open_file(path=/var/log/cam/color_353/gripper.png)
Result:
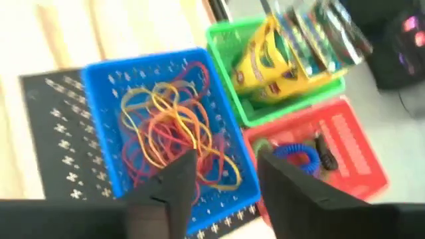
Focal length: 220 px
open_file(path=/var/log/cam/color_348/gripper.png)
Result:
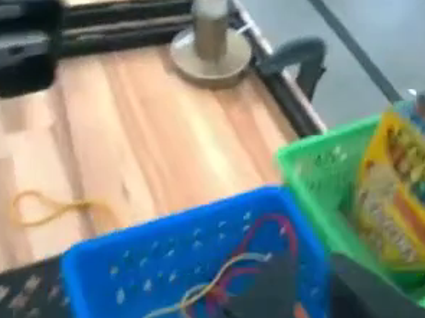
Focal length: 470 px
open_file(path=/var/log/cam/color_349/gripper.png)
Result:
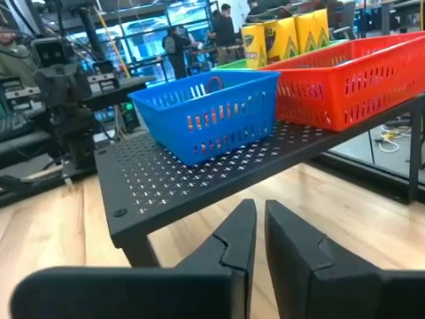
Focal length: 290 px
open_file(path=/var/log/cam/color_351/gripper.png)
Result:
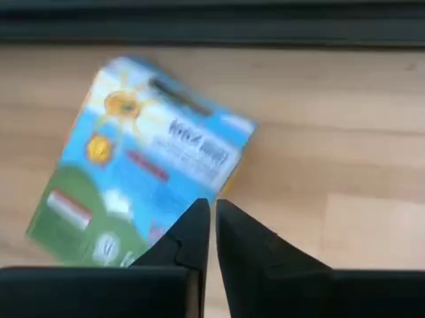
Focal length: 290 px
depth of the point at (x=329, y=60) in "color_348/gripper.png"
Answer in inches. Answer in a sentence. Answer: It's roughly 78 inches from the lens.
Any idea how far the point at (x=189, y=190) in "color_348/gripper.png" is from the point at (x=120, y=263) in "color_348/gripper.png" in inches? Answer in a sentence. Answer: It's about 10 inches.
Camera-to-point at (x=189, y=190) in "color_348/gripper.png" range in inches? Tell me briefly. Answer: Looks like 19 inches.
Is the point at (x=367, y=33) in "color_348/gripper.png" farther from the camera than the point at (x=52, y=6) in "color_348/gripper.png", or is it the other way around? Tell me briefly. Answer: The point at (x=367, y=33) in "color_348/gripper.png", I'd say.
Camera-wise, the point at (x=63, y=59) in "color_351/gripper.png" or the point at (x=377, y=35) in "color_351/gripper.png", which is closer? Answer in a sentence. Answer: The point at (x=377, y=35) in "color_351/gripper.png" sits closer.
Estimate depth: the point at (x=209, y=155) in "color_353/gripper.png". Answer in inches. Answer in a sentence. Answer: Its depth is about 9 inches.
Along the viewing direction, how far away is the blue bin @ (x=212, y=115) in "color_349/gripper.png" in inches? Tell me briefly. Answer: 9 inches from the camera.
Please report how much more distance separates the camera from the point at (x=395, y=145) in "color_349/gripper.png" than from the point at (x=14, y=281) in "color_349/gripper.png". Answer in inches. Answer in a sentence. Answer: I'd say 68 inches.
